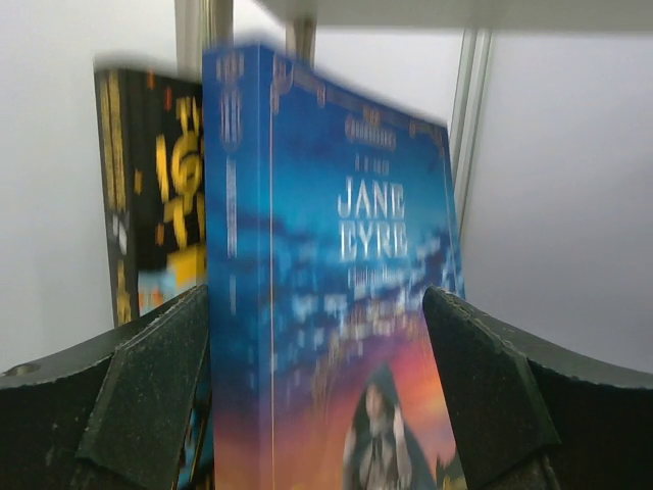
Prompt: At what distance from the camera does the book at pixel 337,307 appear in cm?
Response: approximately 16.4cm

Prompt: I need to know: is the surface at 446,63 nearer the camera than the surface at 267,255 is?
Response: no

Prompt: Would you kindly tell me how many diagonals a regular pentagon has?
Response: Five diagonals

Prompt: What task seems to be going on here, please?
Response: The gripper seems to be grasping a book to take it from, or place it on, a shelf.

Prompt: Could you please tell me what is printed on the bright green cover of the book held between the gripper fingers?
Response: The cover is mainly blue, not green; it says "Jane Eyre"

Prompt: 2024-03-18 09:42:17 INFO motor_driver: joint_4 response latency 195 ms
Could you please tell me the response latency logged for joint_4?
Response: 195 ms

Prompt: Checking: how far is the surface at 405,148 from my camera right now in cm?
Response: approximately 20.4cm

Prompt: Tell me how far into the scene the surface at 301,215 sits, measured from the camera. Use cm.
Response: approximately 14.9cm

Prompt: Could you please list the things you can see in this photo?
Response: Two books, gripper fingers, metal posts, a shelf-like panel

